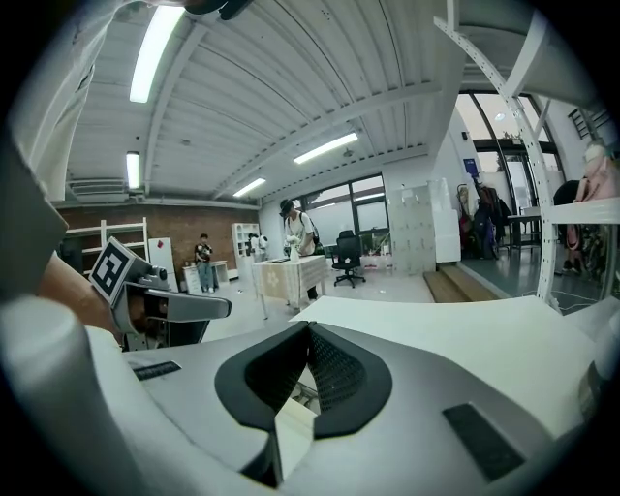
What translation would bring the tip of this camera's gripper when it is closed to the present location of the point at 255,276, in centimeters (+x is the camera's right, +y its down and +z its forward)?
(-72.0, 33.1, 177.0)

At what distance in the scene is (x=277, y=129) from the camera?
2.041 metres

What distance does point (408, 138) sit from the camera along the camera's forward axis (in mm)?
2330

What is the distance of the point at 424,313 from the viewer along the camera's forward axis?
13.69 inches

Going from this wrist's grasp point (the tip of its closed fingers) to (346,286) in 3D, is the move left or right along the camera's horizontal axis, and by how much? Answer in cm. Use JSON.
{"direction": "right", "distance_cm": 74.7}

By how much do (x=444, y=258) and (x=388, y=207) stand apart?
1543mm

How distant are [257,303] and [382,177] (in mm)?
4114

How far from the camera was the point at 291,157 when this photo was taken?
3003 millimetres

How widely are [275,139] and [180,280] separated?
14.194 feet

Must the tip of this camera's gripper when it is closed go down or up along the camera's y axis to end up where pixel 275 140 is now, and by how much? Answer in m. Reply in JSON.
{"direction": "up", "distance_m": 2.049}

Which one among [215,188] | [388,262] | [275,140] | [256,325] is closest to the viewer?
[256,325]

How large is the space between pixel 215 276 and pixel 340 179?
4541mm

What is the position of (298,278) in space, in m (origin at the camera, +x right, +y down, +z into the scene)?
(-0.108, 0.307, 1.447)

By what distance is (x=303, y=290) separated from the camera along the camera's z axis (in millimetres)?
1441

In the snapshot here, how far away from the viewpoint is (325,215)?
175.71 inches

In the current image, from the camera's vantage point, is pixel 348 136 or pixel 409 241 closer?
pixel 348 136

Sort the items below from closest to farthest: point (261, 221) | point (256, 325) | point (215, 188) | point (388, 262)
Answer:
point (256, 325) → point (388, 262) → point (215, 188) → point (261, 221)

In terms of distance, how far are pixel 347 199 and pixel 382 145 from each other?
168.8 cm

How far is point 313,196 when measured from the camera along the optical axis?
459.3 cm

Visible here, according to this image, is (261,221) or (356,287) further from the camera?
(261,221)

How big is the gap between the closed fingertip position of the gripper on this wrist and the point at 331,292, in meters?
2.690

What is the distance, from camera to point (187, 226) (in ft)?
11.754

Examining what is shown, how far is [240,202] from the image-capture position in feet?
15.983

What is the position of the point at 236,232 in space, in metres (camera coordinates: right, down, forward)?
(-2.477, -0.511, 4.684)

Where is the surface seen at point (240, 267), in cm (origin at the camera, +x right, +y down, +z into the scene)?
(-236.9, 68.6, 475.2)

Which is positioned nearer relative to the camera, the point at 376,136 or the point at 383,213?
the point at 376,136

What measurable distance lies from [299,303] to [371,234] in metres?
3.106
